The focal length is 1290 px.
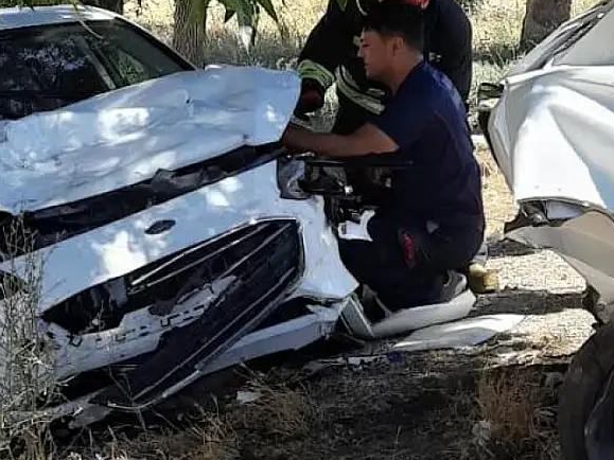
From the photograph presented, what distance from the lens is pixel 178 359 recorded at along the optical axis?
4.36 m

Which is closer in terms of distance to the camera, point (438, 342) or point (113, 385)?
point (113, 385)

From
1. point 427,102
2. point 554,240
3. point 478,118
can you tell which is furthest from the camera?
point 427,102

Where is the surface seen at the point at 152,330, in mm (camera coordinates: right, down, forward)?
(-539, 349, 4487)

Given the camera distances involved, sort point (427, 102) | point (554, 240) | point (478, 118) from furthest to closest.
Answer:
point (427, 102)
point (478, 118)
point (554, 240)

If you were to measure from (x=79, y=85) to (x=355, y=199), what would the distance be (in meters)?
1.80

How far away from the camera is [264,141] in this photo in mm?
4630

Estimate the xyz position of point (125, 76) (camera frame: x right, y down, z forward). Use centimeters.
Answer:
(-88, -74, 621)

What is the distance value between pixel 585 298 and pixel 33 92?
267 cm

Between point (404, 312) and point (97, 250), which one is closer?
point (97, 250)

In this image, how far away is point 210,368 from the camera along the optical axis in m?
4.64

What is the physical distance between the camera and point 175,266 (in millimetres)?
4443

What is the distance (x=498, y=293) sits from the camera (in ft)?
21.6

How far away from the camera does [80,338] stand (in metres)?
4.41

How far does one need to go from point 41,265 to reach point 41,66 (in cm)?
224

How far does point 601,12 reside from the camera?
4.06m

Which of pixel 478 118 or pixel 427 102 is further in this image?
pixel 427 102

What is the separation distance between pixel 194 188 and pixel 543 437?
1450mm

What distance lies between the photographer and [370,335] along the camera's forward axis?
18.4 feet

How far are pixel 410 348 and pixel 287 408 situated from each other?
99cm

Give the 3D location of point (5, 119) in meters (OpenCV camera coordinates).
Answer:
(-1.31, -0.48, 5.57)

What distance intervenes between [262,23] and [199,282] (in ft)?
51.8

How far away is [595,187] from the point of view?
3504 mm
